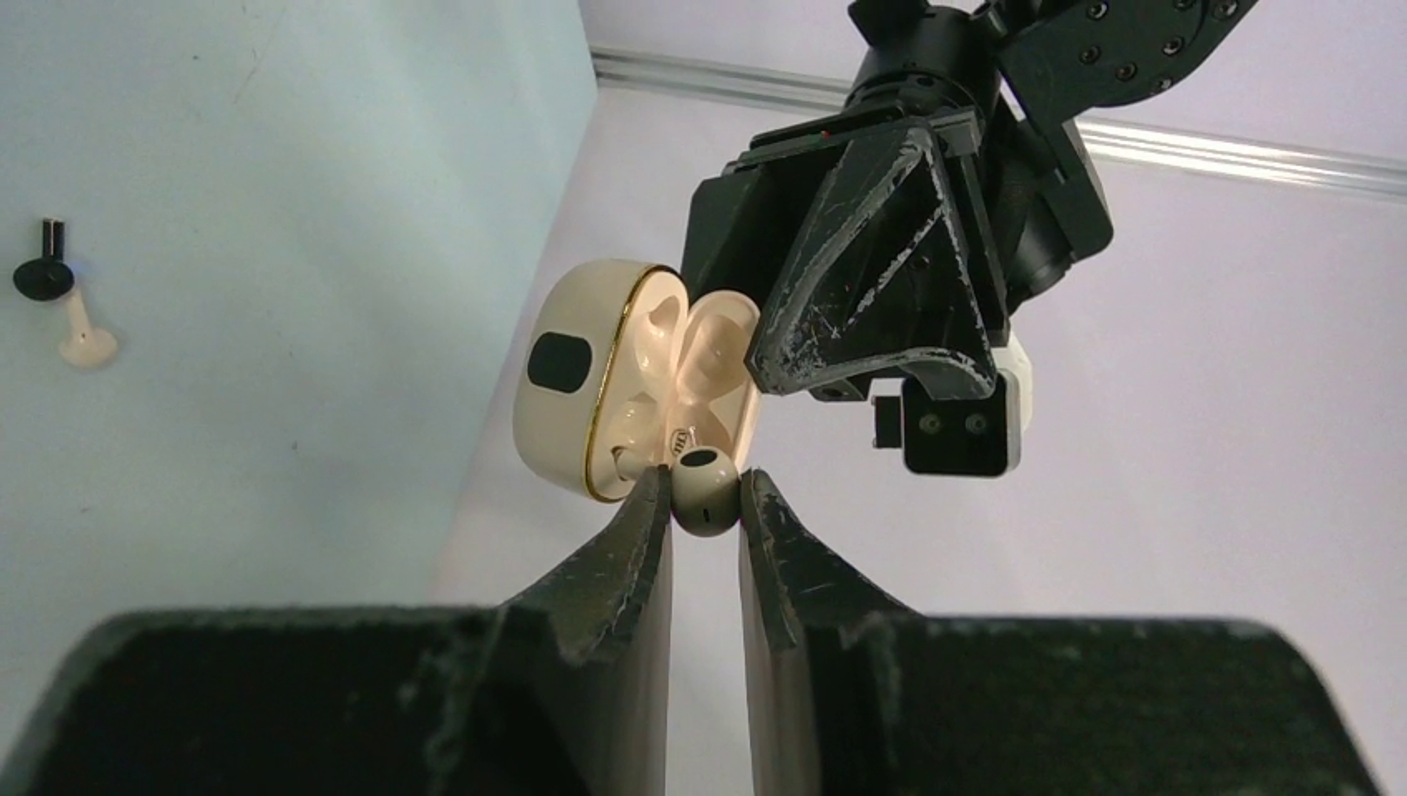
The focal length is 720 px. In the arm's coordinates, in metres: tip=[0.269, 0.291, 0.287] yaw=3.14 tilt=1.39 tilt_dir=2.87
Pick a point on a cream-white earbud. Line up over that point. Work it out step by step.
Cream-white earbud: pixel (705, 485)
Spot straight below the gripper: (572, 458)
Offset right in the image ~ -0.005 m (as if seen from straight overhead; perspective puts the point's pixel right of the landing spot)
Offset up in the image ~ 0.013 m (as if seen from straight overhead; perspective puts the point's pixel below the landing spot)
Image right, in the arm's axes = (cos(yaw), sin(yaw)) = (cos(3.14), sin(3.14)) = (-1.000, 0.002)
Image up, in the arm's axes = (-sin(yaw), cos(yaw)) = (-0.002, -1.000)
Move = offset right * image right + offset up * image up = -0.005 * (-1.000, 0.002) + 0.013 * (-0.002, -1.000) = (0.005, -0.013) m
Target = tip + move = (0.269, 0.291) + (0.005, -0.013) = (0.274, 0.278) m
Length of the move = sqrt(0.005**2 + (-0.013)**2) = 0.014 m
Lined up before moving (within 0.02 m)? 0.014 < 0.02, so yes
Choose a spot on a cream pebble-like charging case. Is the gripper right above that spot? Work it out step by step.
Cream pebble-like charging case: pixel (637, 390)
Spot straight below the gripper: (572, 458)
Offset right in the image ~ 0.015 m
Offset up in the image ~ 0.007 m
Image right, in the arm's axes = (cos(yaw), sin(yaw)) = (cos(3.14), sin(3.14)) = (-1.000, 0.002)
Image up, in the arm's axes = (-sin(yaw), cos(yaw)) = (-0.002, -1.000)
Move = offset right * image right + offset up * image up = 0.015 * (-1.000, 0.002) + 0.007 * (-0.002, -1.000) = (-0.015, -0.007) m
Target = tip + move = (0.269, 0.291) + (-0.015, -0.007) = (0.254, 0.284) m
Length of the move = sqrt((-0.015)**2 + (-0.007)**2) = 0.017 m
Lined up (within 0.02 m)? 0.017 < 0.02, so yes
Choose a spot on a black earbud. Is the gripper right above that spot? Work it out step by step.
Black earbud: pixel (42, 277)
Spot straight below the gripper: (572, 458)
Offset right in the image ~ 0.053 m (as if seen from straight overhead; perspective puts the point's pixel left of the landing spot)
Offset up in the image ~ -0.073 m (as if seen from straight overhead; perspective puts the point's pixel above the landing spot)
Image right, in the arm's axes = (cos(yaw), sin(yaw)) = (cos(3.14), sin(3.14)) = (-1.000, 0.002)
Image up, in the arm's axes = (-sin(yaw), cos(yaw)) = (-0.002, -1.000)
Move = offset right * image right + offset up * image up = 0.053 * (-1.000, 0.002) + (-0.073) * (-0.002, -1.000) = (-0.053, 0.073) m
Target = tip + move = (0.269, 0.291) + (-0.053, 0.073) = (0.216, 0.364) m
Length of the move = sqrt((-0.053)**2 + 0.073**2) = 0.090 m
Lined up (within 0.02 m)? 0.090 >= 0.02, so no
